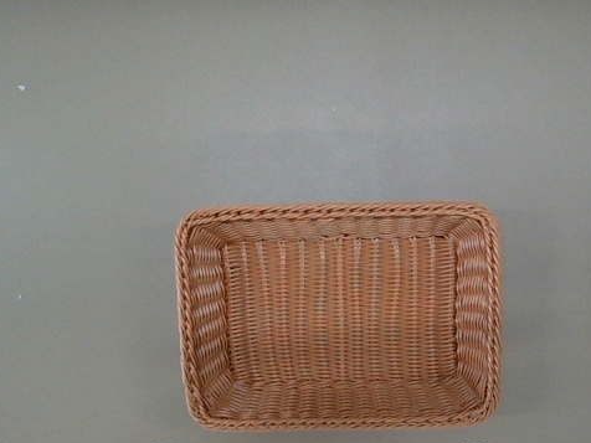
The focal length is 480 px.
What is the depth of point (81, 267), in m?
0.572
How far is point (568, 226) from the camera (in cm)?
56.6
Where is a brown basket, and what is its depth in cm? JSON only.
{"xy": [330, 314], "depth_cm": 57.0}
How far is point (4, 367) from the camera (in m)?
0.586
